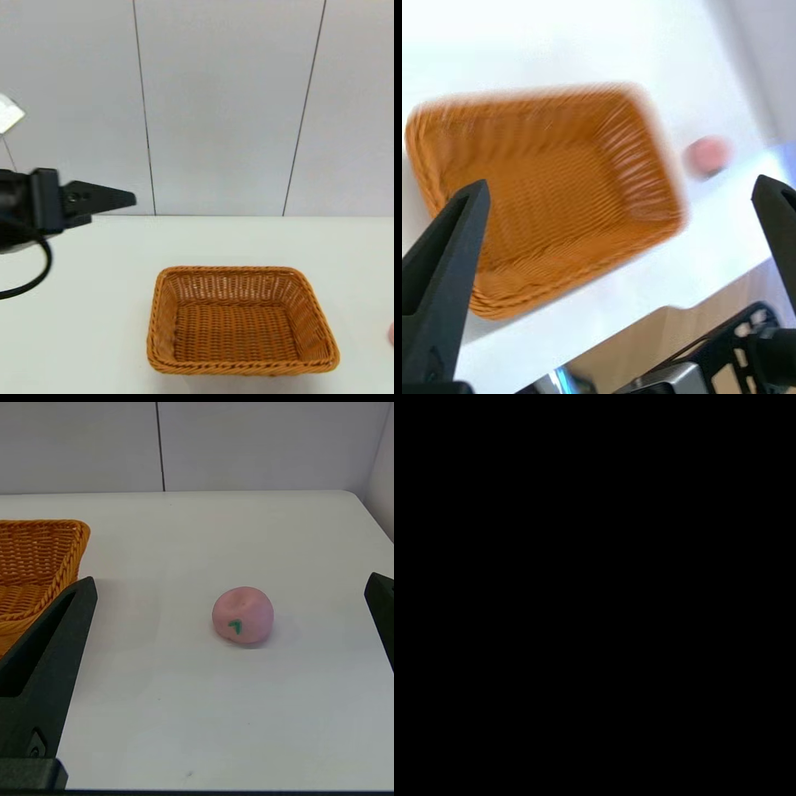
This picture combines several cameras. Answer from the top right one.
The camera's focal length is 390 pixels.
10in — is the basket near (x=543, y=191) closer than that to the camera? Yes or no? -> no
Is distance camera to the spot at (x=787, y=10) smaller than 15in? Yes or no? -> no
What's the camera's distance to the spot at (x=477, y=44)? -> approximately 19.9in
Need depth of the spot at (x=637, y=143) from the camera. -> approximately 20.6in
